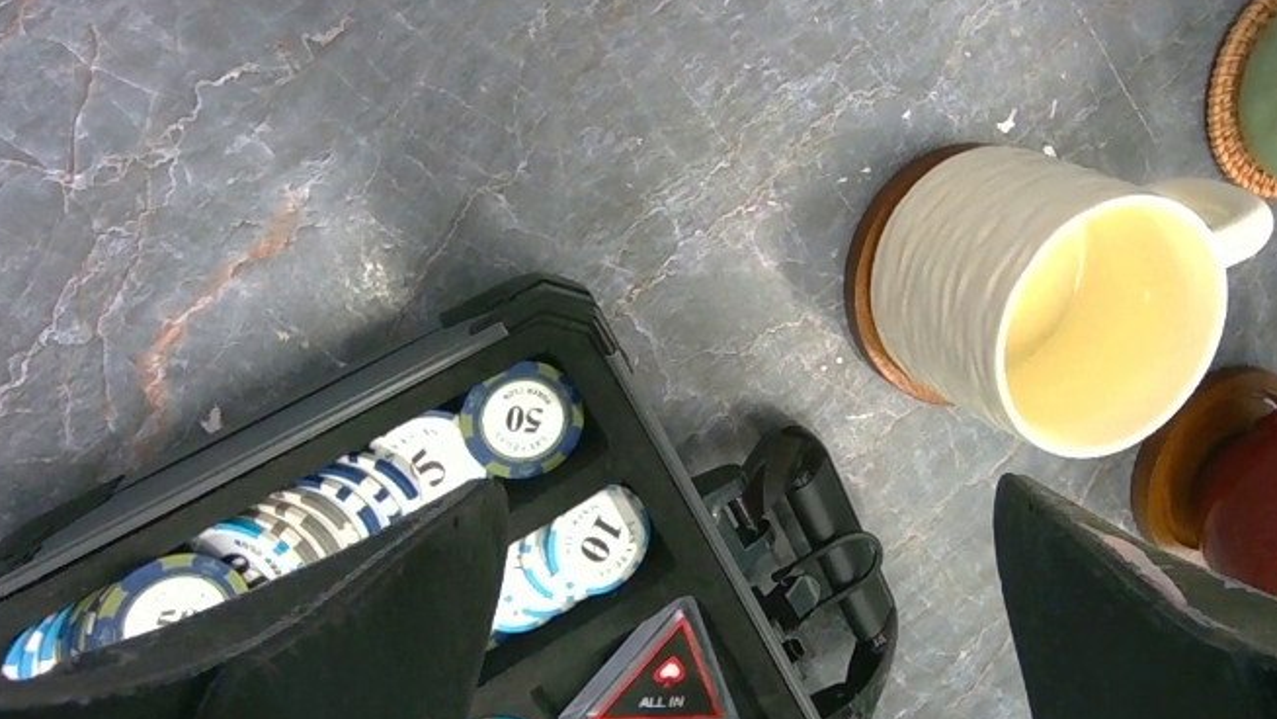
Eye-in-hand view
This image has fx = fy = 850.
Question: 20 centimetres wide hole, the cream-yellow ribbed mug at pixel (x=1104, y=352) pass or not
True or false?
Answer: true

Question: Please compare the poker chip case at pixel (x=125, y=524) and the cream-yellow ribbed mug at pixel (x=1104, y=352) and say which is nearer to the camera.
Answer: the poker chip case

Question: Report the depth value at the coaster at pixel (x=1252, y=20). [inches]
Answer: 14.2 inches

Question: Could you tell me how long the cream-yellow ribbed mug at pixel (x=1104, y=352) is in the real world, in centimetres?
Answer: 13.2 centimetres

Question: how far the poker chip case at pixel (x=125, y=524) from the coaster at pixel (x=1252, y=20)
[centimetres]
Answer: 45.5 centimetres

